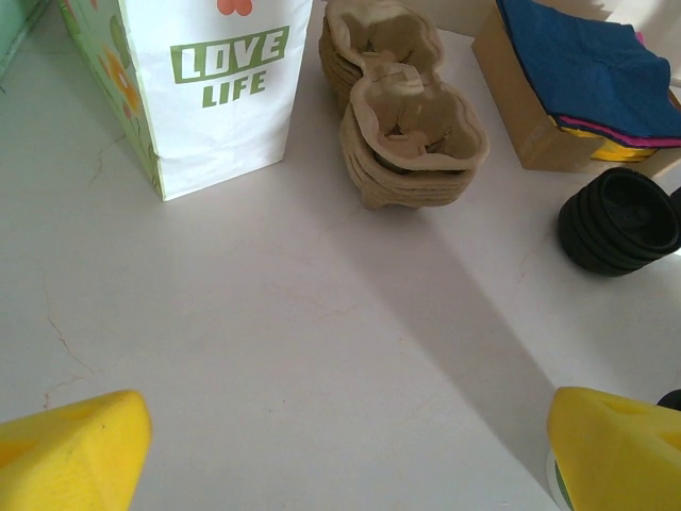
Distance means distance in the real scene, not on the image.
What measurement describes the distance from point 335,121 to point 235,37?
18.8 cm

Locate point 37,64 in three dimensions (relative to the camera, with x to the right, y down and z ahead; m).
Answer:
(-0.262, -0.165, 0.358)

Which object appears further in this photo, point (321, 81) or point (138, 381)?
point (321, 81)

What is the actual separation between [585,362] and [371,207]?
22.6 centimetres

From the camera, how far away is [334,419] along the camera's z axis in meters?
0.282

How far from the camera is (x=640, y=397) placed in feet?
1.153

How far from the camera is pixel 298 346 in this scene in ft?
0.984

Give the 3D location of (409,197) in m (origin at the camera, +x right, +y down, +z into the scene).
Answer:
(0.052, -0.044, 0.324)

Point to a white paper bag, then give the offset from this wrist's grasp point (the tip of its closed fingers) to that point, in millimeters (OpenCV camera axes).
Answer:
(218, 95), offset (-78, -135, 168)

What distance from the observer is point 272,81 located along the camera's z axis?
28.1cm

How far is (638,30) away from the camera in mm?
590

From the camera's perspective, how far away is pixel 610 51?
1.588ft

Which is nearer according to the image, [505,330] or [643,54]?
[505,330]

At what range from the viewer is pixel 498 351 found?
0.338 metres

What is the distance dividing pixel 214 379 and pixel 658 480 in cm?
25.5

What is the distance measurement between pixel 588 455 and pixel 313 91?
0.413 metres

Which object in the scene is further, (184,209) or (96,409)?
(184,209)

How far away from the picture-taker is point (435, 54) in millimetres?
378
